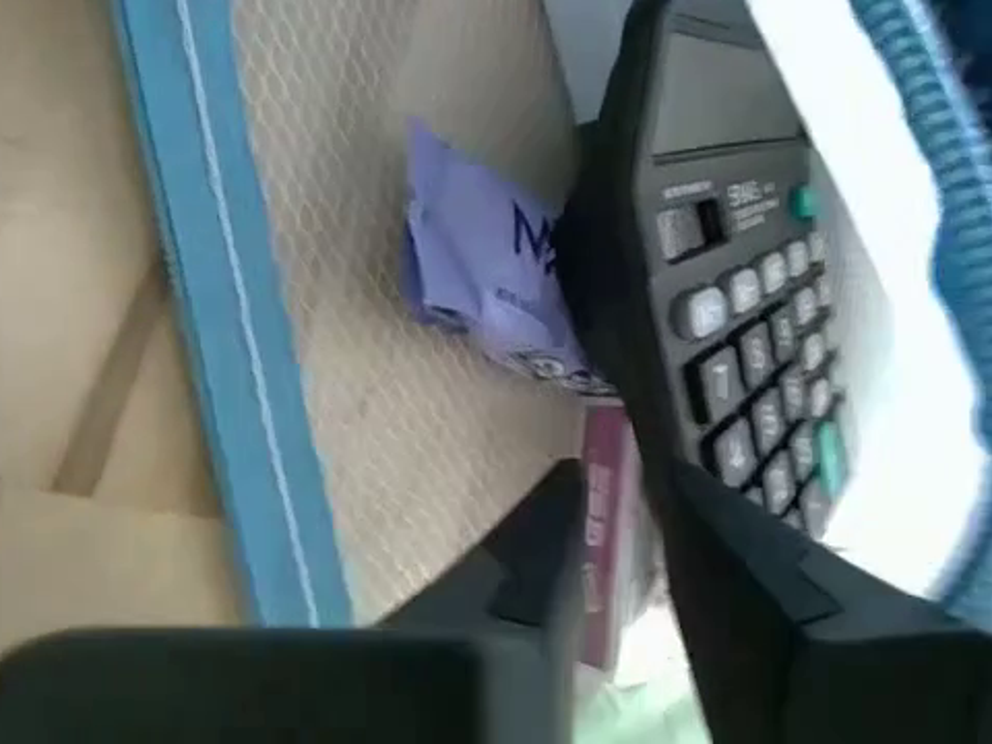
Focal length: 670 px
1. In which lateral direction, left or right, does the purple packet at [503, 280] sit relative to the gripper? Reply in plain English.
To reach the purple packet at [503, 280], the hand has to go left.
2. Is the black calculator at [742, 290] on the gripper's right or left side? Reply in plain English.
To center on the black calculator at [742, 290], the arm must translate right.
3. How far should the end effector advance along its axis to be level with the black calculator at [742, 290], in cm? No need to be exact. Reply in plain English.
Counting only the direction the gripper points, the black calculator at [742, 290] is ahead of the jaw tips by 4 cm.
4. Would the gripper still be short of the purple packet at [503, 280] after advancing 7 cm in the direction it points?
nope
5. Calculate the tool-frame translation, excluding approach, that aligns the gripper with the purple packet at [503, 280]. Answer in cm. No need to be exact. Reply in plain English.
The sideways and vertical offset from the gripper's axis to the purple packet at [503, 280] is 2 cm left and 3 cm up.
